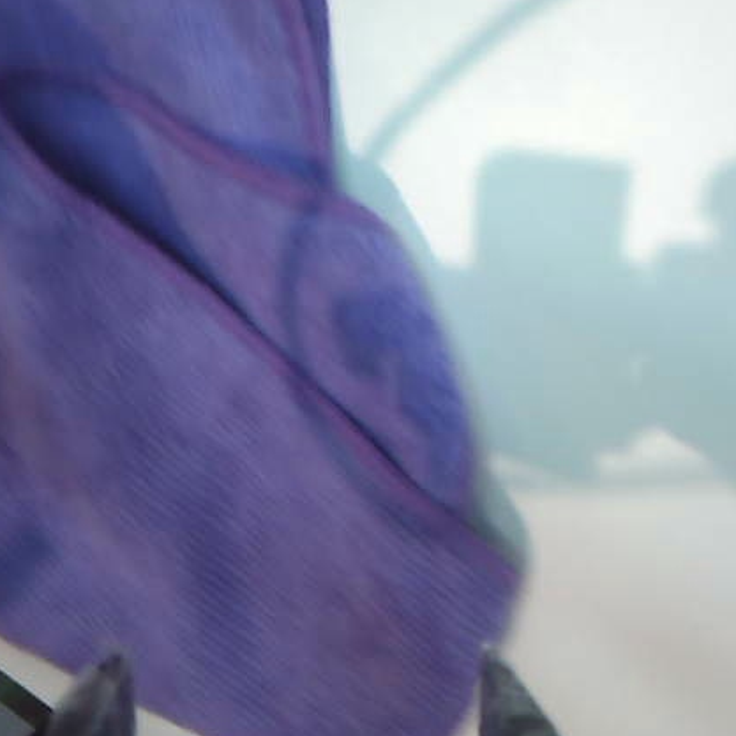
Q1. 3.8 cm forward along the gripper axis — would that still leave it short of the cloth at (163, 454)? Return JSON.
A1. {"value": true}

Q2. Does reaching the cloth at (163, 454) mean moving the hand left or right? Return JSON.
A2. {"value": "left"}

